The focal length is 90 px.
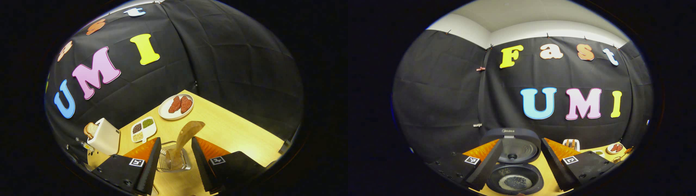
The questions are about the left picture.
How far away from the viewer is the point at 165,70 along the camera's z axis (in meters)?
0.667

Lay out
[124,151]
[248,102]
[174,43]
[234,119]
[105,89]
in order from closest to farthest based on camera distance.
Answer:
[234,119] < [124,151] < [105,89] < [248,102] < [174,43]

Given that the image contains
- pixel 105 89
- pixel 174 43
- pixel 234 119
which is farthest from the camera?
pixel 174 43

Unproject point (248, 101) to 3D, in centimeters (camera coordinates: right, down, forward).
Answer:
(63.4, 2.0, 54.4)

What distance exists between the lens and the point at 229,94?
66.3 centimetres

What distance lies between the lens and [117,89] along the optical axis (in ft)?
1.704

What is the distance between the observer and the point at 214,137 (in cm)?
25.0

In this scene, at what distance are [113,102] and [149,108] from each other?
299 millimetres

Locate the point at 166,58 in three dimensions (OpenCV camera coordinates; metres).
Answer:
(-0.065, -0.391, 0.643)

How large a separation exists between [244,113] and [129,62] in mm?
1091

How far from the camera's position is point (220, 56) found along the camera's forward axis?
1.740ft

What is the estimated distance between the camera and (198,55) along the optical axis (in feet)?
2.140

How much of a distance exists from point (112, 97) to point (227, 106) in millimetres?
997

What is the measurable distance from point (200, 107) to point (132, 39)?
2.389ft

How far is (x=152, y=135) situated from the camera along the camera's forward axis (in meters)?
0.356

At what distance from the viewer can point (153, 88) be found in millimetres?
659

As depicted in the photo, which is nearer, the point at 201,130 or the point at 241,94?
the point at 201,130

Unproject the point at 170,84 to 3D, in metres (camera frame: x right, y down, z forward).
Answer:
(-0.037, -0.152, 0.722)

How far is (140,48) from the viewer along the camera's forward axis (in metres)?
0.510

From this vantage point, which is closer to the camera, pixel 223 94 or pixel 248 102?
pixel 248 102

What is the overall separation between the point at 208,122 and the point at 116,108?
2.003 feet

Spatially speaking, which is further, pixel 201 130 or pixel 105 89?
pixel 105 89

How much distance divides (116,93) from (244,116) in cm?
112.2
